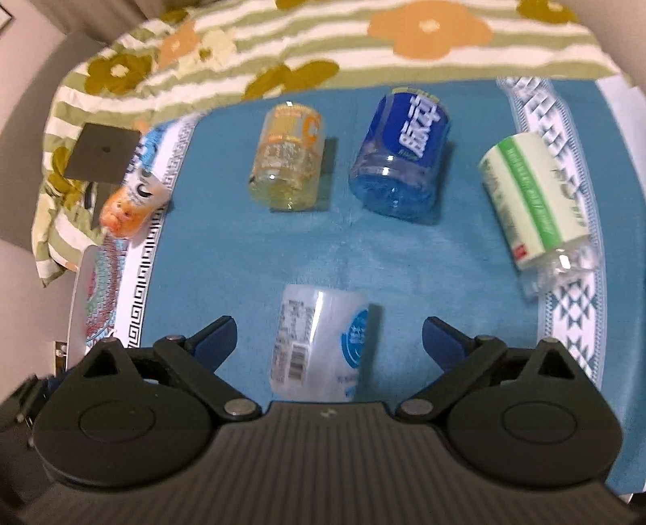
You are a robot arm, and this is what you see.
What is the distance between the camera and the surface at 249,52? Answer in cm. Around 69.8 centimeters.
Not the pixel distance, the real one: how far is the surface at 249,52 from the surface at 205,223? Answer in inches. 26.3 inches or so.
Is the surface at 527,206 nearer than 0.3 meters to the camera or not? Yes.
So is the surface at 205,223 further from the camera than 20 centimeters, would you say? Yes.
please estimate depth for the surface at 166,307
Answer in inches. Roughly 11.4 inches.
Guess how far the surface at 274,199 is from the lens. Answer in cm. Approximately 25.3 centimeters.
